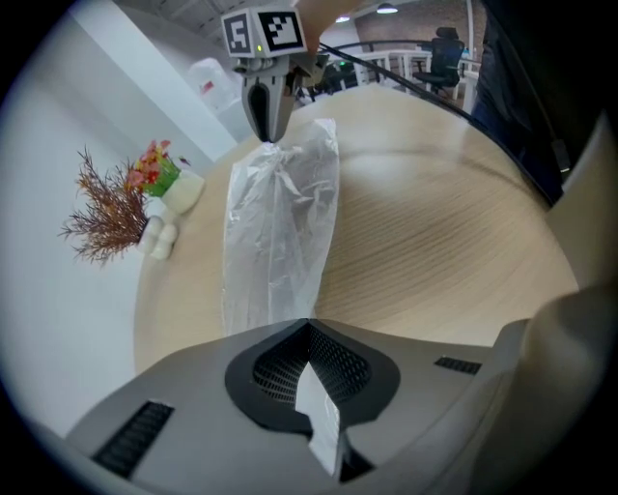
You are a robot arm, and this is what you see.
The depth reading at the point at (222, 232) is 21.1 centimeters.
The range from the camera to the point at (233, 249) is 18.3 centimeters.
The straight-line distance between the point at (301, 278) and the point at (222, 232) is 15.8 centimeters.
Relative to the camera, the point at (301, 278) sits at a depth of 13.2 centimeters.
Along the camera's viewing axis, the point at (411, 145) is 12.4 centimeters out.
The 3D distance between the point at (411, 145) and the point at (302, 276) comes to 18.7 centimeters.
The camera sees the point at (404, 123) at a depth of 13.9 centimeters.
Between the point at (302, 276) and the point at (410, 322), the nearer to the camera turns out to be the point at (410, 322).
